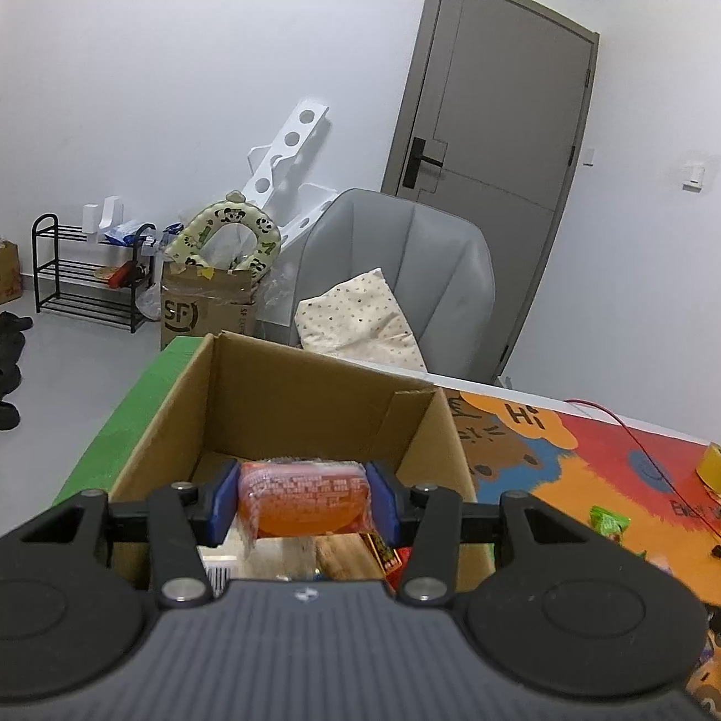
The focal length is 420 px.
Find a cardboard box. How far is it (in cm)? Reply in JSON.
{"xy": [252, 399], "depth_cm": 28.1}
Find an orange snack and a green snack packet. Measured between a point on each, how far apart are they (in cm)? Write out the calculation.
Orange snack: pixel (298, 497), depth ≈ 12.9 cm
Green snack packet: pixel (609, 524), depth ≈ 27.7 cm
Difference in the image plane ≈ 29.0 cm
Depth difference = 27.7 - 12.9 = 14.8 cm
Distance = √(difference in the image plane² + depth difference²) = √(29.0² + 14.8²) = 32.6 cm
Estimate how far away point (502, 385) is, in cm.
200.9
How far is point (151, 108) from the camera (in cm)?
153.5
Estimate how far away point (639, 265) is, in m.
1.07
